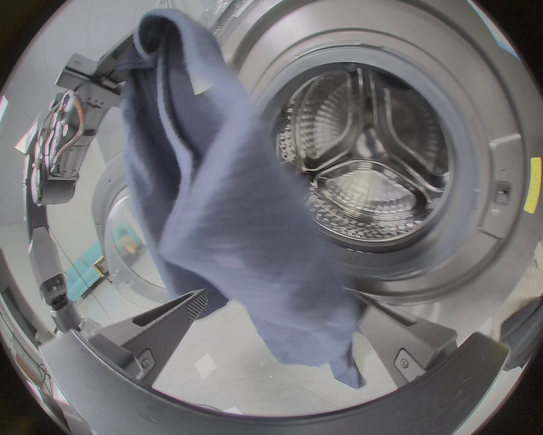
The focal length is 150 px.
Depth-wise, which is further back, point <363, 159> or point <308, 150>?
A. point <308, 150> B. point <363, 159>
A
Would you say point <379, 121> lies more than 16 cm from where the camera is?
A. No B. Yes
B
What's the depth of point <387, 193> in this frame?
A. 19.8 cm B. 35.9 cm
B
